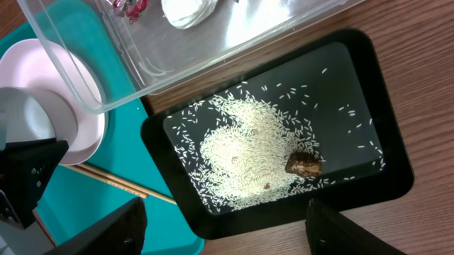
the white plate @ x=29, y=71 in-plane end effector correction ... left: 297 mm, up: 5 mm
the black tray @ x=341, y=52 in-plane end effector correction ... right: 125 mm, up: 41 mm
the white plate @ x=29, y=71 axial distance ahead of gripper ... 273 mm
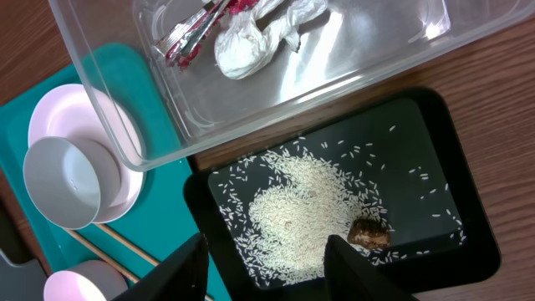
the black tray @ x=420, y=143 axial distance ahead of gripper ... 174 mm
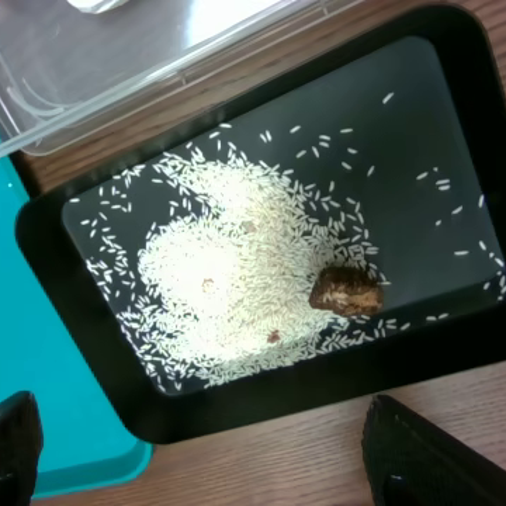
the black tray @ x=439, y=127 axial distance ahead of gripper ... 182 mm
